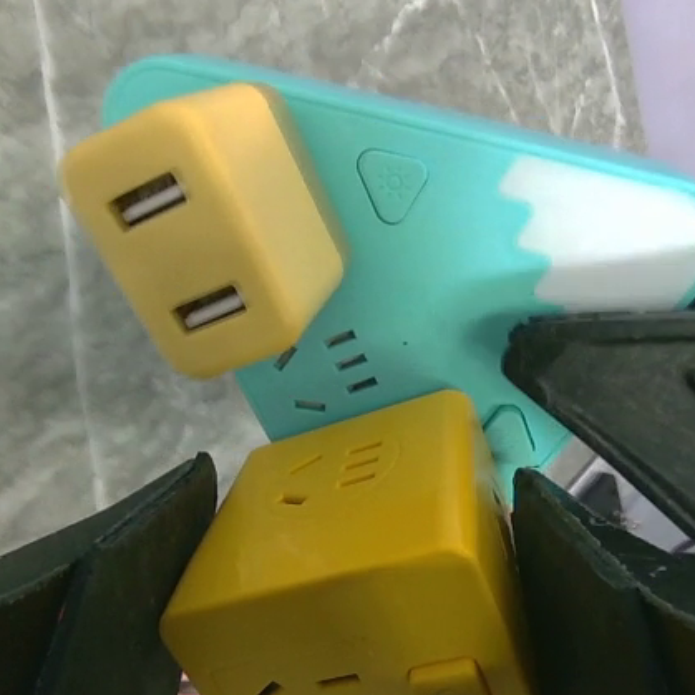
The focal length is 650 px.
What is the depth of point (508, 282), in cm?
13.0
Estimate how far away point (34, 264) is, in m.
0.224
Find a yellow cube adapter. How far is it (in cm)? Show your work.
Location: (340, 621)
Edges: (169, 647), (513, 581)
Size in pixels = sqrt((513 - 169)^2 + (647 - 581)^2) = 350 px
Real size: about 6.0 cm
Depth = focal length * real size / size in pixels = 650 * 6.0 / 350 = 11.1 cm
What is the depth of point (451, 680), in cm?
10.7
